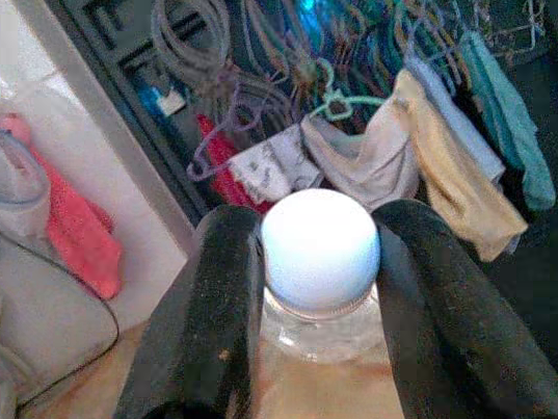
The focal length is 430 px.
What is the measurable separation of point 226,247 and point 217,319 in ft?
0.06

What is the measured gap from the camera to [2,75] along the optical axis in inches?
26.68

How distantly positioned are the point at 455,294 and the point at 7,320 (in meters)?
1.02

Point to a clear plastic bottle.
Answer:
[322,331]

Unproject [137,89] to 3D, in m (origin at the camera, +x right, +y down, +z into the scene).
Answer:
(-0.234, -0.198, 0.696)

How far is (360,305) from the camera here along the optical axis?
9.3 cm

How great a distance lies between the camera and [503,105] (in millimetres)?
576

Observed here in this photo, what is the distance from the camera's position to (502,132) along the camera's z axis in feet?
1.92

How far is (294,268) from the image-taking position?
0.09m

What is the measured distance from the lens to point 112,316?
0.85 m

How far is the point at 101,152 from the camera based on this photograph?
2.437ft

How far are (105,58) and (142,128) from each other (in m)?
0.12

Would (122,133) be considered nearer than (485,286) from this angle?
No

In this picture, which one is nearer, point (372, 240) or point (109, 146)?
point (372, 240)

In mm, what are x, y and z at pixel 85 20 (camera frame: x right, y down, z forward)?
(-295, -289, 638)

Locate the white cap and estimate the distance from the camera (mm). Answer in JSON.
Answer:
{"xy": [320, 241], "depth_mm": 88}

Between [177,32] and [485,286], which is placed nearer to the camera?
[485,286]

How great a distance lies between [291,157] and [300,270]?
59.2cm

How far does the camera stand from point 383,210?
0.309ft
